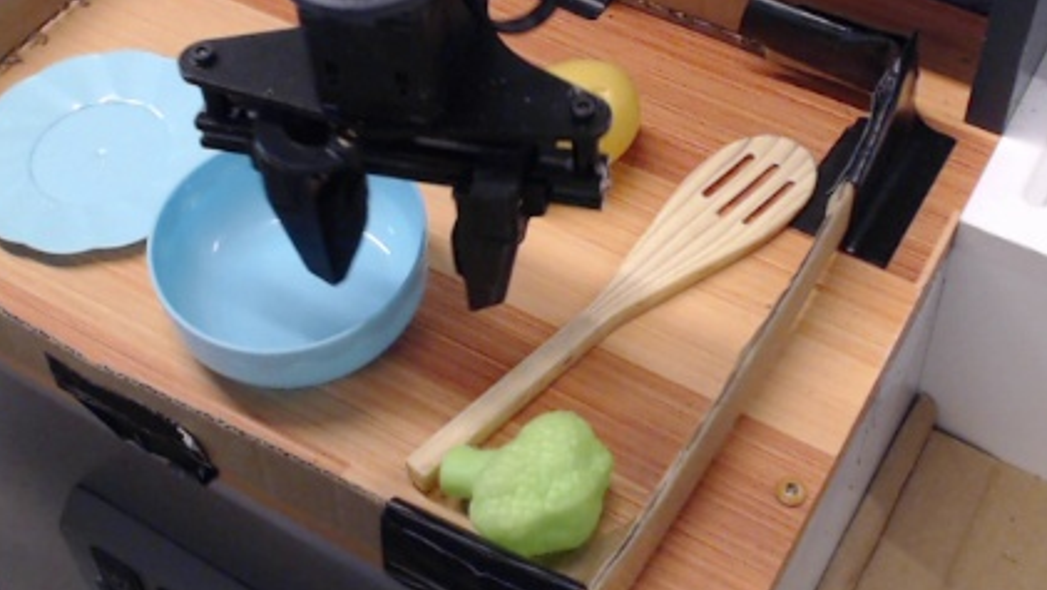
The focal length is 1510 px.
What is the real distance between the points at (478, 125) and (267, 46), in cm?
5.7
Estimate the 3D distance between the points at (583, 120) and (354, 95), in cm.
5.1
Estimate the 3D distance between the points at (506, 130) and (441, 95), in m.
0.017
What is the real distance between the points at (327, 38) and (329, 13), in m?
0.020
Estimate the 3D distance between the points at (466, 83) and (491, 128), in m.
0.015
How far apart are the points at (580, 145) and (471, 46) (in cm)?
3.6
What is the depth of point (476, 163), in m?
0.353
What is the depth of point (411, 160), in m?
0.356
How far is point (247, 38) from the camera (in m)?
0.357
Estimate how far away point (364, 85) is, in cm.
33.0
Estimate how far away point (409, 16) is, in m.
0.310
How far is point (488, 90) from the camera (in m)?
0.344
